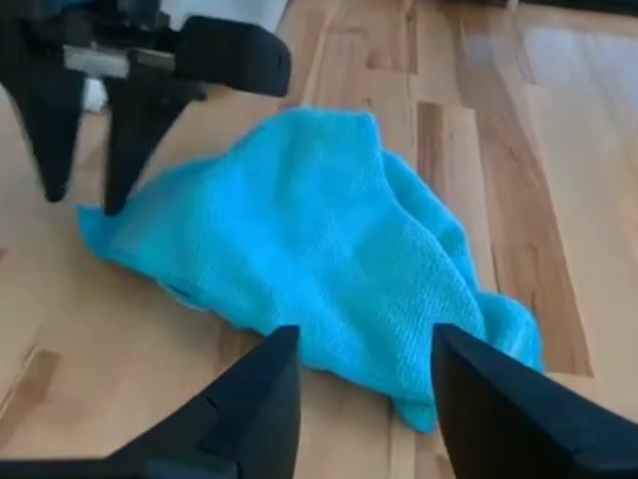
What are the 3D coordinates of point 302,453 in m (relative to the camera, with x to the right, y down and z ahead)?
(-0.007, 0.090, 0.224)

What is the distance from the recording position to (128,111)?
0.256m

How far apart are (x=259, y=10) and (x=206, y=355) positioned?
349 millimetres

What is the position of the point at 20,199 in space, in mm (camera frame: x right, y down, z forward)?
(-177, -23, 317)

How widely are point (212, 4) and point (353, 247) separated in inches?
12.69

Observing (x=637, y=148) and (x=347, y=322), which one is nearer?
(x=347, y=322)

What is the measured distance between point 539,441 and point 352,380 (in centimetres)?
16.9

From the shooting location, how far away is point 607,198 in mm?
359

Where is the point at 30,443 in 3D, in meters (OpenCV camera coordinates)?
(-0.119, 0.084, 0.218)

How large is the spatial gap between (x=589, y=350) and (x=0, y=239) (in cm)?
32.0

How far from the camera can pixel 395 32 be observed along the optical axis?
1.669 ft

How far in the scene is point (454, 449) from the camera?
0.299 feet

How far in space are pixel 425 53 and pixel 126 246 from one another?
0.341 metres

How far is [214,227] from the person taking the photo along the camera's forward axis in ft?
0.788

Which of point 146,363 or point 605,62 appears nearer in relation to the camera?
point 146,363

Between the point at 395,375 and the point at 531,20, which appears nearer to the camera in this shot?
the point at 395,375

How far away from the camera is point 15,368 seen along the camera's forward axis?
0.790 feet

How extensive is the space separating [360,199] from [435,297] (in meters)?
0.060

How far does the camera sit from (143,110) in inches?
10.13

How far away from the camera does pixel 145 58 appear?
23.6cm

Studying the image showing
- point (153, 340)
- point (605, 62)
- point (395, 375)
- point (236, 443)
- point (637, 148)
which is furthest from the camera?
point (605, 62)

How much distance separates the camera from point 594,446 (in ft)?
0.196

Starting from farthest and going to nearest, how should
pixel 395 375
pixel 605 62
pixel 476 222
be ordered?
1. pixel 605 62
2. pixel 476 222
3. pixel 395 375
